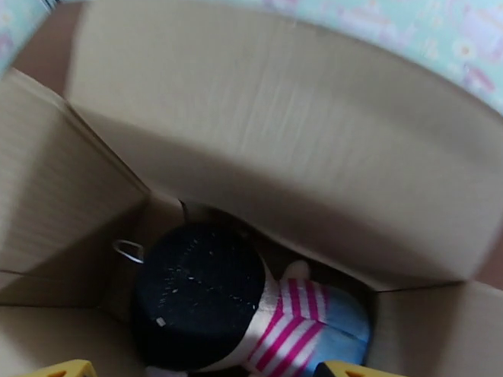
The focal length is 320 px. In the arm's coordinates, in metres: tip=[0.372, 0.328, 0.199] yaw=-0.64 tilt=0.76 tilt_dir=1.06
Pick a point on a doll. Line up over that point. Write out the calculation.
Doll: at (205, 294)
Going straight down, the gripper lands at: (236, 338)
Offset right in the image ≈ -0.018 m
Offset up in the image ≈ 0.028 m
Image right, in the arm's axes = (cos(yaw), sin(yaw)) = (cos(-0.64), sin(-0.64)) = (0.802, -0.597)
Image up, in the arm's axes = (-sin(yaw), cos(yaw)) = (0.597, 0.802)
Move = offset right · image right + offset up · image up = -0.018 · (0.802, -0.597) + 0.028 · (0.597, 0.802) = (0.002, 0.033) m
Target = tip + move = (0.372, 0.328) + (0.002, 0.033) = (0.374, 0.361) m
Length of the move = √(0.002² + 0.033²) = 0.033 m
Lined up before moving (within 0.02 m)? 0.033 ≥ 0.02, so no
